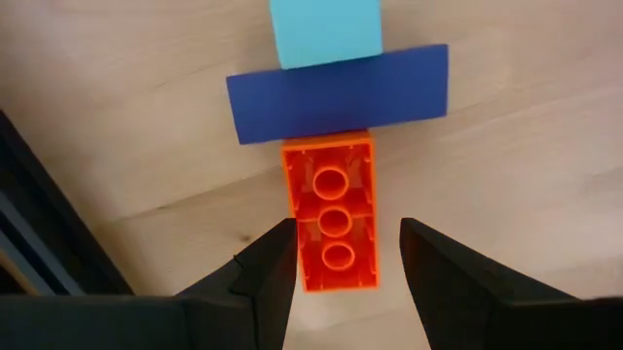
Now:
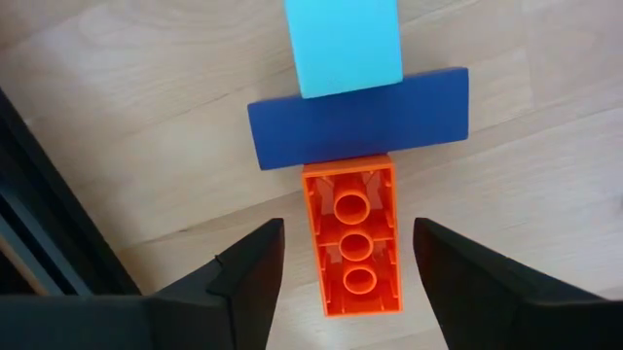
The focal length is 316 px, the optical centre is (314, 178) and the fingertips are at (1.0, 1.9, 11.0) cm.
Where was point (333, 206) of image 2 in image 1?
[312, 182]
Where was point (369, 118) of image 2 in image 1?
[348, 92]
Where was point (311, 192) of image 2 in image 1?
[290, 167]
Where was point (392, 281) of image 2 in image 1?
[370, 257]
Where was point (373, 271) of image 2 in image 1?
[351, 248]
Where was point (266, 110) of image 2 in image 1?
[245, 83]
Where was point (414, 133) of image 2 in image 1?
[392, 108]
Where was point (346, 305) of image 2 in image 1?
[324, 281]
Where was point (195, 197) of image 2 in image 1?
[173, 173]
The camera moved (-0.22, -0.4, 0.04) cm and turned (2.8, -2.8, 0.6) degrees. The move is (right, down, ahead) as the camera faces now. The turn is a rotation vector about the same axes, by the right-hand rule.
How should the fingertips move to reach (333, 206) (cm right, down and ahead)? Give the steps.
In image 1: (312, 182)
Lens distortion: small
Without the rotation = (312, 182) rotated by (-2.8, 2.8, -0.6) degrees = (328, 197)
Shift in y = 197 - 206 = -9 px, too small to triangulate
Depth by eye ≈ 13.9 cm
Right of the camera = (x - centre x) * depth / focal length = (333 - 314) * 13.9 / 316 = 0.8 cm
Down from the camera = (y - centre y) * depth / focal length = (206 - 178) * 13.9 / 316 = 1.2 cm
Offset = (right, down, depth) - fingertips = (0.8, 1.2, 13.9) - (1.0, 1.9, 11.0) = (-0.2, -0.7, 2.9) cm
Would the fingertips close on that exact spot? no
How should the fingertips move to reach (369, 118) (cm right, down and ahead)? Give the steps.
In image 1: (348, 92)
Lens distortion: small
Without the rotation = (348, 92) rotated by (-2.8, 2.8, -0.6) degrees = (362, 107)
Shift in y = 107 - 118 = -11 px
Pixels from centre = 107 - 178 = -71 px
Depth = (focal length * move down - pixels from centre * move ahead) / shift = (316 * (-0.4) - (-71) * 0.04) / (-11) = (-126.4 - (-2.84)) / (-11) = -123.56 / (-11) = 11.2 cm
Right of the camera = (x - centre x) * depth / focal length = (369 - 314) * 11.2 / 316 = 1.9 cm
Down from the camera = (y - centre y) * depth / focal length = (118 - 178) * 11.2 / 316 = -2.1 cm
Offset = (right, down, depth) - fingertips = (1.9, -2.1, 11.2) - (1.0, 1.9, 11.0) = (0.9, -4.0, 0.2) cm
Would the fingertips close on that exact spot? no
